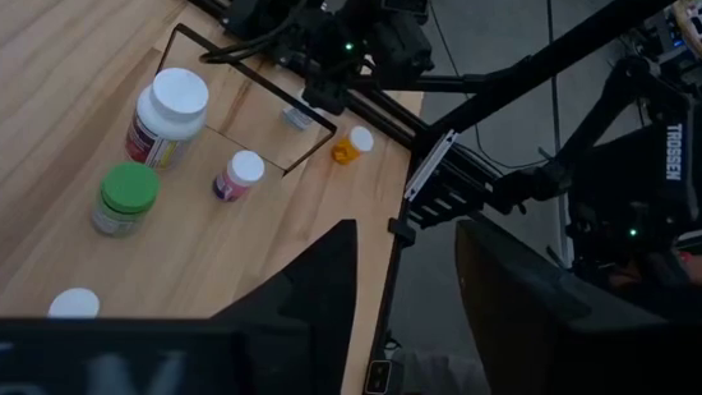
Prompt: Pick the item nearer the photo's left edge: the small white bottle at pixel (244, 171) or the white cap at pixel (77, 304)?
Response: the white cap

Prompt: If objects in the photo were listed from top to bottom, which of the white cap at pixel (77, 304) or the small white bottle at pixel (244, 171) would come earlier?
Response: the small white bottle

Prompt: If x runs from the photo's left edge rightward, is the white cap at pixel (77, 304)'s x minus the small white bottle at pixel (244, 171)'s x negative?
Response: yes

